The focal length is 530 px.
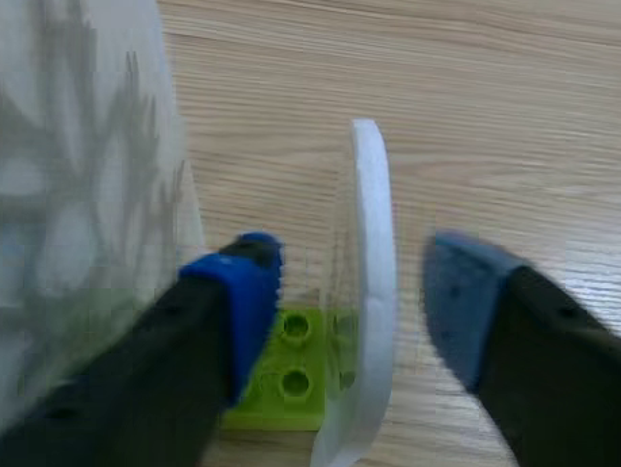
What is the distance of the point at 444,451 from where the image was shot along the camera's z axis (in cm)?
16.2

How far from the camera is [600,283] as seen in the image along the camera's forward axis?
0.197m

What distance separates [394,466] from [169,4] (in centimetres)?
22.2

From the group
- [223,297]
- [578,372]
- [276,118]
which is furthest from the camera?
[276,118]

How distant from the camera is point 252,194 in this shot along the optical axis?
203 mm

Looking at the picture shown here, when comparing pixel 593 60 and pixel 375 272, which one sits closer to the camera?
pixel 375 272

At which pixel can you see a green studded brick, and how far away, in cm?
[286,375], 14.7 cm

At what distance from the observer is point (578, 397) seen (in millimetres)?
88

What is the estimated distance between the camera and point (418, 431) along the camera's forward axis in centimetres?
16.4

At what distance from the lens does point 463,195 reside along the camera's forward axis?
21.2 centimetres

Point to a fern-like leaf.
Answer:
(22, 195)

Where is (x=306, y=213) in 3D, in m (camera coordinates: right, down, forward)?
(-0.002, -0.008, 0.201)

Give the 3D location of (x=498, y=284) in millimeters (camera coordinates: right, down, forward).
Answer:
(39, 11, 111)

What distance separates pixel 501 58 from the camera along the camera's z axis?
0.255 meters

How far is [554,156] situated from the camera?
0.744 ft

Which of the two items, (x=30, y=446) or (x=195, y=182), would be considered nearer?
(x=30, y=446)

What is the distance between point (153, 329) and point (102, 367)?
0.013 metres

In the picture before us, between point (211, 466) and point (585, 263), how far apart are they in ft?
0.499

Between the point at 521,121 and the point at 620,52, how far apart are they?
0.269ft
